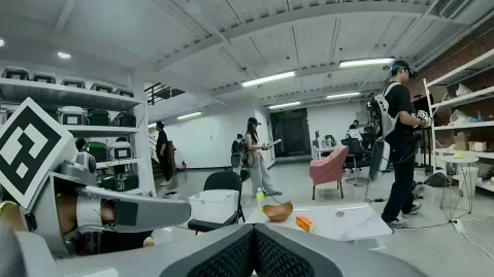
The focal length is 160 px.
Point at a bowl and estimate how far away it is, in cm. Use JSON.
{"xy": [283, 214], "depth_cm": 103.5}
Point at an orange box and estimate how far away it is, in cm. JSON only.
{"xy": [303, 223], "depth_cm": 87.2}
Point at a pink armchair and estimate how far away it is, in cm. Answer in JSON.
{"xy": [324, 170], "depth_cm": 242.2}
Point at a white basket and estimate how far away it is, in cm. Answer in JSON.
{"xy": [211, 205], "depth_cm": 118.9}
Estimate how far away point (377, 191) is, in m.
2.244
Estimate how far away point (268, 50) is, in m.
2.823
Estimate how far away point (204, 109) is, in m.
5.367
